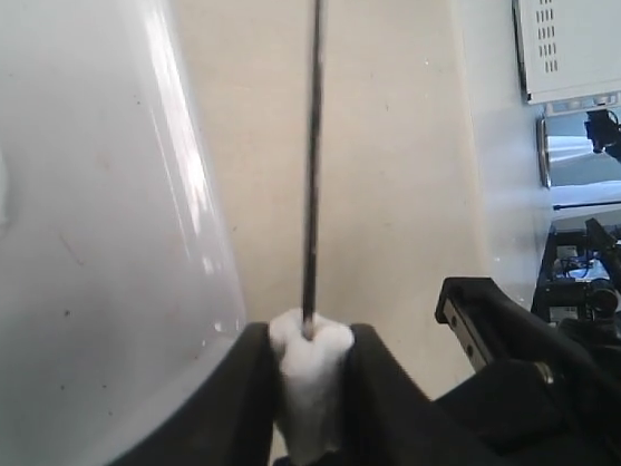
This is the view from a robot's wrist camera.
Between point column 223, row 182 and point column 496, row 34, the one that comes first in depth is point column 223, row 182.
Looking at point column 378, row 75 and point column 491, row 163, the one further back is point column 491, row 163.
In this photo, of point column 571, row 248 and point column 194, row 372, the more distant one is point column 571, row 248.
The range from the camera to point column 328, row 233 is 342 millimeters.
